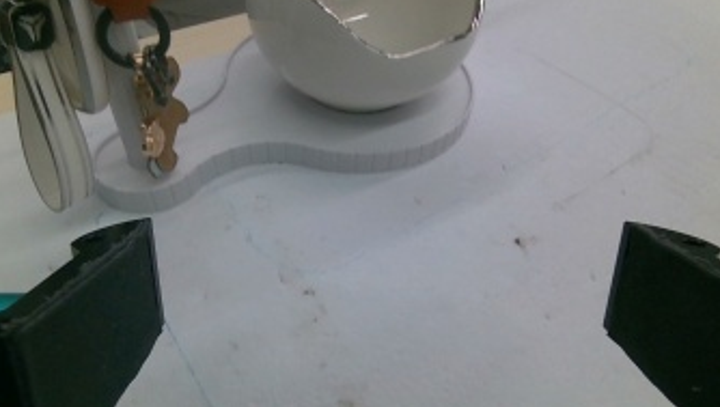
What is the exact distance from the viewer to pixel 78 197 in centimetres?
20.2

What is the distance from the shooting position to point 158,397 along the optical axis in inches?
6.88

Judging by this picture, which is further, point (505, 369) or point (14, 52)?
point (505, 369)

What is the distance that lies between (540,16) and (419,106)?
0.216m

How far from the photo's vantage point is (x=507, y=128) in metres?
0.315

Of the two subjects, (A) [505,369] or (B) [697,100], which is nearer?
(A) [505,369]

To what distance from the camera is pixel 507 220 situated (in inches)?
10.19

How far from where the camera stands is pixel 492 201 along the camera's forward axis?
26.8 centimetres

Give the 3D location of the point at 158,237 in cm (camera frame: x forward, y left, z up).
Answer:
(22.6, 10.0, -1.7)

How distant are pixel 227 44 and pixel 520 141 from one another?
24.2cm

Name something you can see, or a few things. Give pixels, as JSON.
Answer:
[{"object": "white eggshell-shaped bowl", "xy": [365, 24]}]

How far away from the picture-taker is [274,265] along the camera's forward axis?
0.729ft

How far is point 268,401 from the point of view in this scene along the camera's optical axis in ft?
0.587

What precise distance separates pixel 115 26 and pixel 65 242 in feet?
0.360

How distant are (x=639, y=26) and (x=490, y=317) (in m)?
0.368

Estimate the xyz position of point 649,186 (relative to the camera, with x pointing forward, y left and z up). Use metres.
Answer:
(0.291, -0.175, 0.010)

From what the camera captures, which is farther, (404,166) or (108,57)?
(404,166)

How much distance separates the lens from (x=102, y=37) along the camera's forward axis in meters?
0.172
